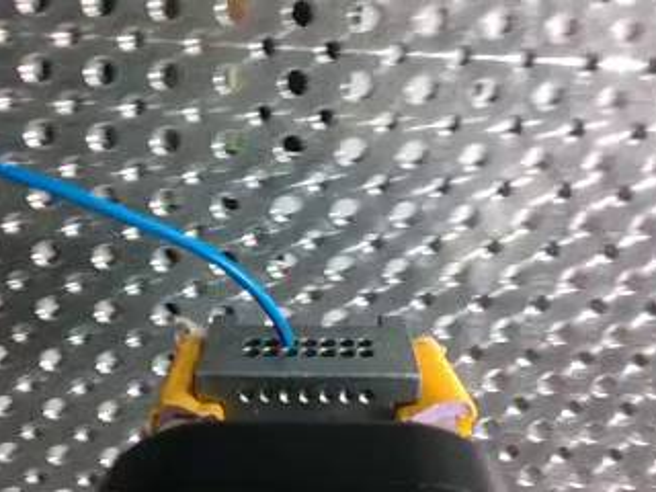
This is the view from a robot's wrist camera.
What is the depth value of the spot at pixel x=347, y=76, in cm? 19.5
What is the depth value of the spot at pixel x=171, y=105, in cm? 19.5
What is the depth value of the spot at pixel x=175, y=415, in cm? 11.2
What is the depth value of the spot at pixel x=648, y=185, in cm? 20.9
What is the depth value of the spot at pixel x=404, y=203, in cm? 20.7
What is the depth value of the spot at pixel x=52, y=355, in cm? 21.8
